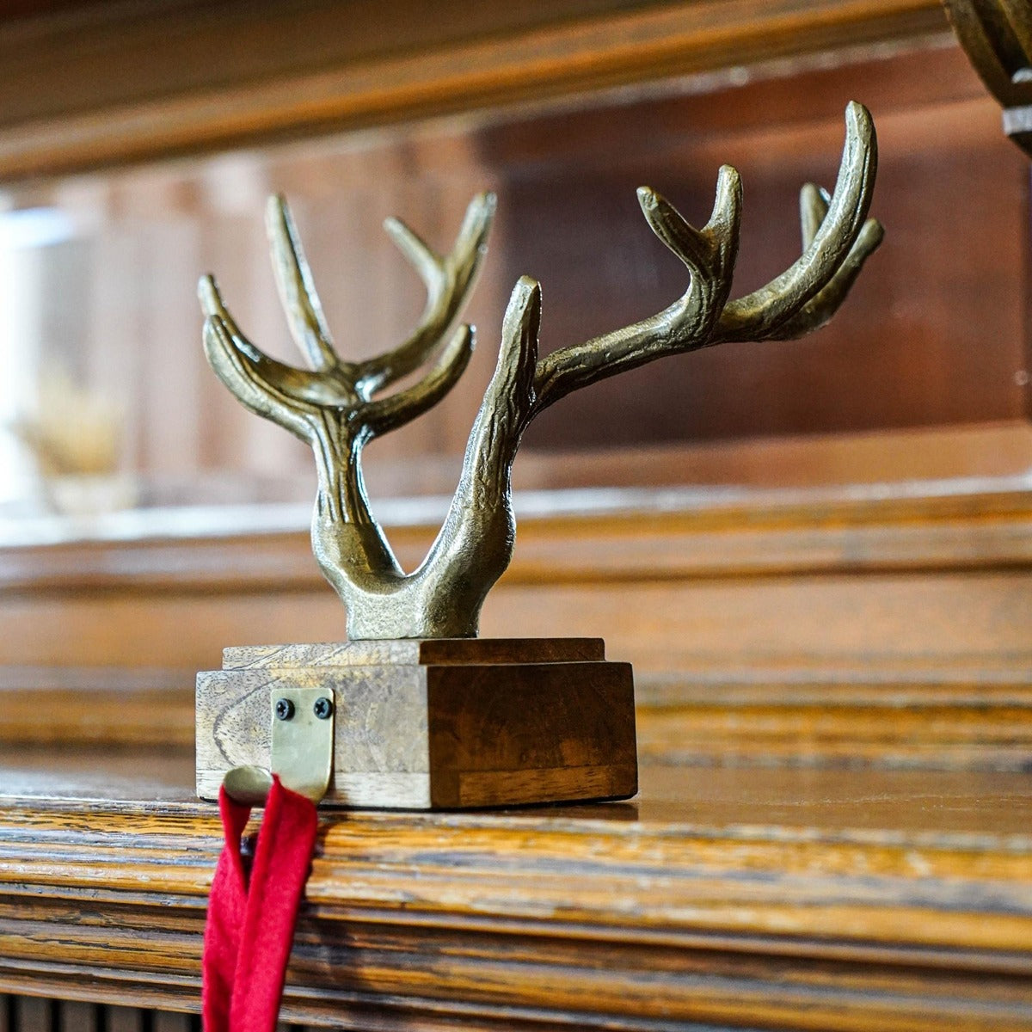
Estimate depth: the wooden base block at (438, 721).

Around 19.8 inches

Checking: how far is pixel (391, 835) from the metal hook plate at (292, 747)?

Around 1.6 inches

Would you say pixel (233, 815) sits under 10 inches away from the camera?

No

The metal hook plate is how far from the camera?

Around 20.5 inches

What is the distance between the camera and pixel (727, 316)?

Around 21.0 inches

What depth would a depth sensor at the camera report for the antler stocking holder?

Around 20.7 inches

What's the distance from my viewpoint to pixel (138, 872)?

Around 20.4 inches

